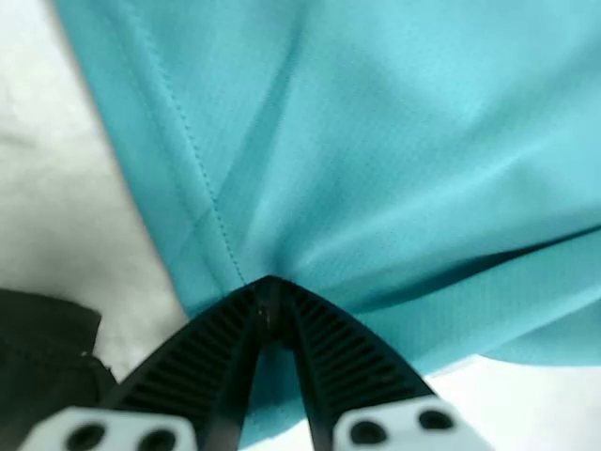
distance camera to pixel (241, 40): 9.3 cm
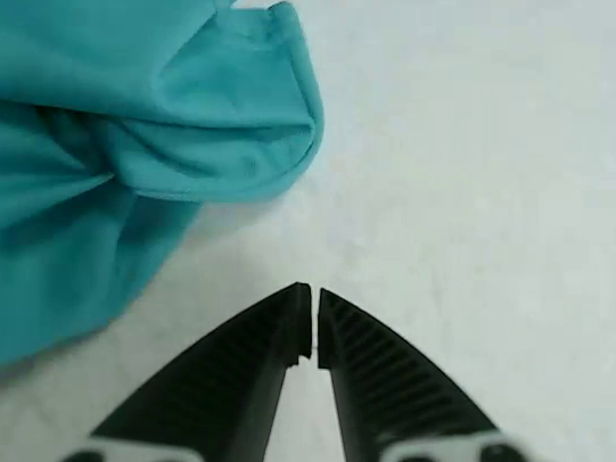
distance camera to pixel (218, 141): 16.2 cm
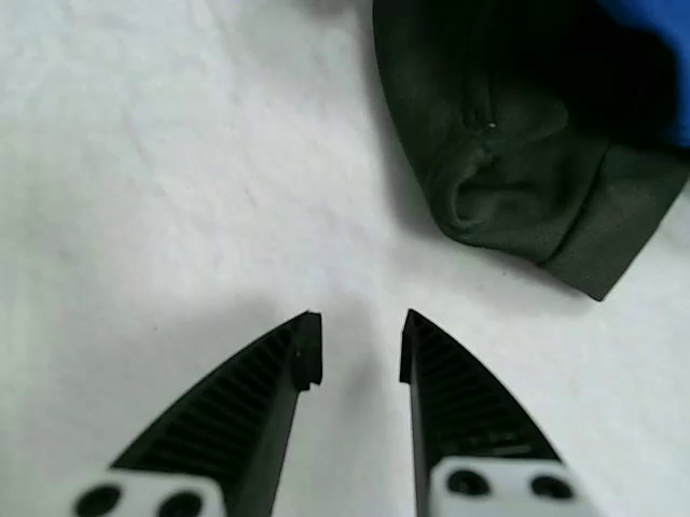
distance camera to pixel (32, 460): 15.3 cm
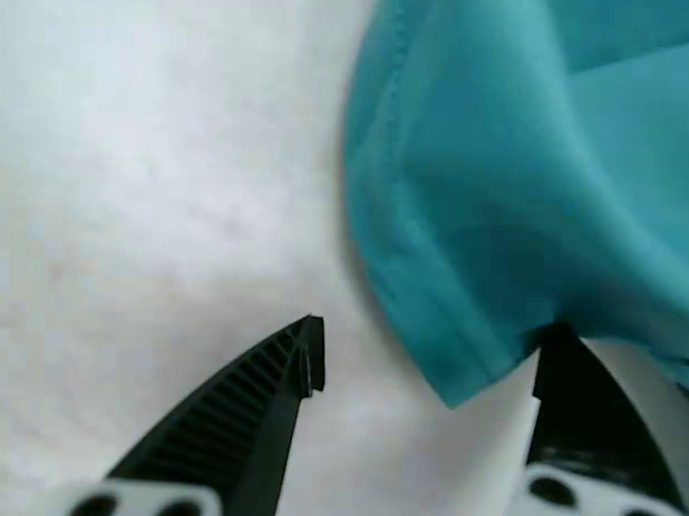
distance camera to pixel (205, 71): 11.0 cm
